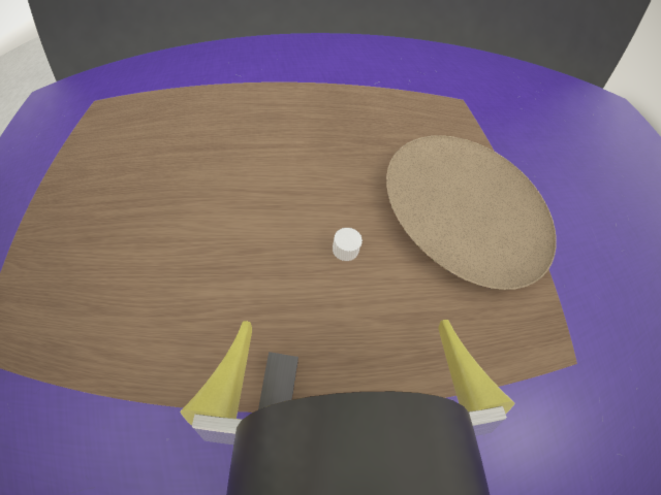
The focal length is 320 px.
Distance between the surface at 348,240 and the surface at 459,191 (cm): 12
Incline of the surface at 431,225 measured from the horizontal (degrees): 0
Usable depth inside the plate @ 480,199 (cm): 1
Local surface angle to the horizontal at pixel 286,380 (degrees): 0
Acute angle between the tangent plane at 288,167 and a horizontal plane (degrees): 0
